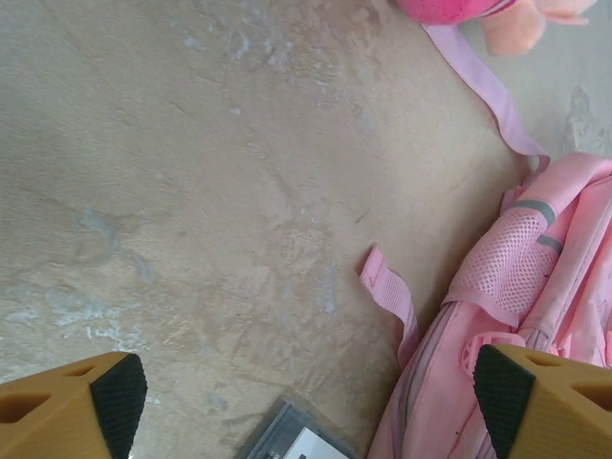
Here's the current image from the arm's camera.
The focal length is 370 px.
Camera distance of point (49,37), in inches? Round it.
5 inches
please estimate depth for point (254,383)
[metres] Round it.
0.19 metres
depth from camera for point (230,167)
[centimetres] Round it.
16 centimetres
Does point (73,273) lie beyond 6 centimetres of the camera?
Yes
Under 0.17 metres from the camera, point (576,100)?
No
